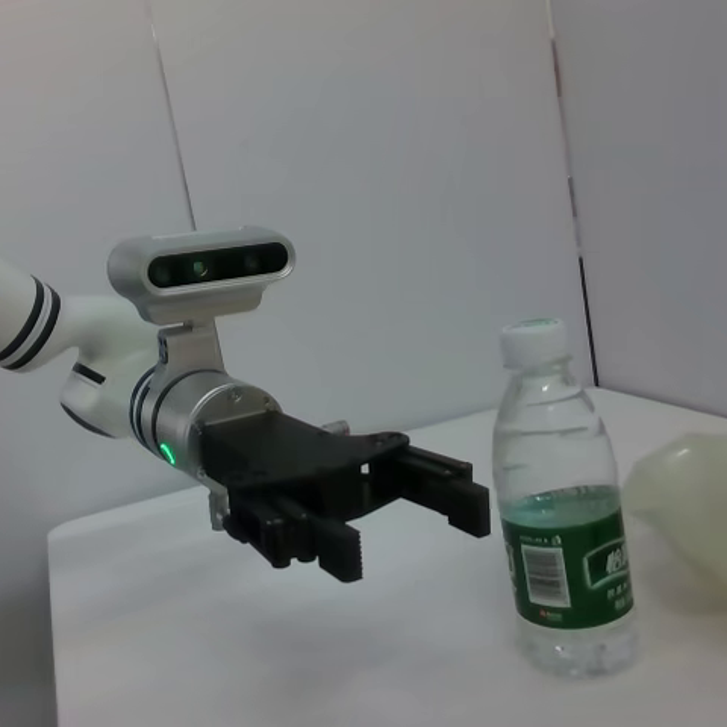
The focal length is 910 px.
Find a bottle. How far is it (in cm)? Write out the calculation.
Position in the image: (564, 523)
Edges: (532, 322), (585, 677)
Apparent span = √((585 - 532)² + (677 - 322)²) = 359 px
True span ≈ 17.9 cm
Distance = focal length · true span / apparent span = 910 · 17.9 / 359 = 45.4 cm
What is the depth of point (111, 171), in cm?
87.1
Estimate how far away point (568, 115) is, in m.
0.962
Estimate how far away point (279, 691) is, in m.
0.507
